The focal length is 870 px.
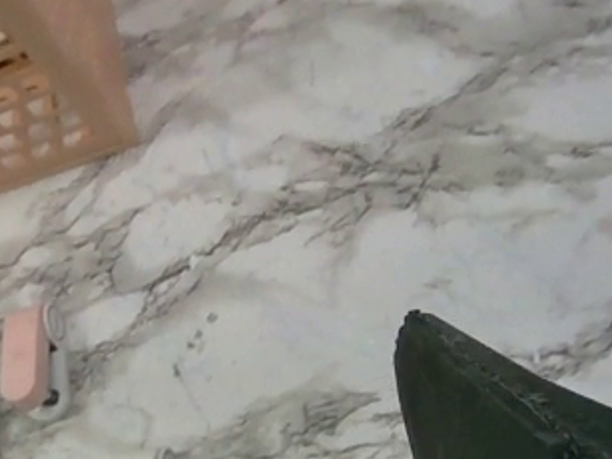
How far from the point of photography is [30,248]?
0.528m

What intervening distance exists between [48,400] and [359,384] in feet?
0.570

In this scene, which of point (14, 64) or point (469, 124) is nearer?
point (14, 64)

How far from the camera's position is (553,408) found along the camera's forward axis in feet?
0.338

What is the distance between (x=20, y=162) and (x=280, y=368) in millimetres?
210

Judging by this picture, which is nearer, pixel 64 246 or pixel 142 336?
pixel 142 336

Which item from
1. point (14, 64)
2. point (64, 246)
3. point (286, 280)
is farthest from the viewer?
point (64, 246)

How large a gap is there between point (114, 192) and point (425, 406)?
0.421 metres

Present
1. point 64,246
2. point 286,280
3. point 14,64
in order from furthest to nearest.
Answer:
1. point 64,246
2. point 286,280
3. point 14,64

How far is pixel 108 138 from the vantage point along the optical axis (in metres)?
0.526

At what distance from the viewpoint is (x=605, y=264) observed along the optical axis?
457 millimetres

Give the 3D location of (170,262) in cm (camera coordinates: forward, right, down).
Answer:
(50.4, -8.1, 1.9)

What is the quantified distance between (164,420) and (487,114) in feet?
0.807

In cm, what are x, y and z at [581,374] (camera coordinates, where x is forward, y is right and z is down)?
(43.8, 12.9, 6.9)

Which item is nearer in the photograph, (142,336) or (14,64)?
(14,64)

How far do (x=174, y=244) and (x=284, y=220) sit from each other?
0.067 meters

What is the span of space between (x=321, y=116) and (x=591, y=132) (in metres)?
0.146

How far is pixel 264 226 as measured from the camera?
0.502m

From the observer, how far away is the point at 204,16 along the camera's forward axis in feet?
1.868

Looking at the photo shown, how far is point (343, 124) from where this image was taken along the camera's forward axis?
1.696 ft

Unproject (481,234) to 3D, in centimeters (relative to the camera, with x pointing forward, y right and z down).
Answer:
(47.5, 9.0, 0.3)

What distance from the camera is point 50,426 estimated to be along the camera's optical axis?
47.9 centimetres

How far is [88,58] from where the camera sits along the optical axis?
48.3 cm
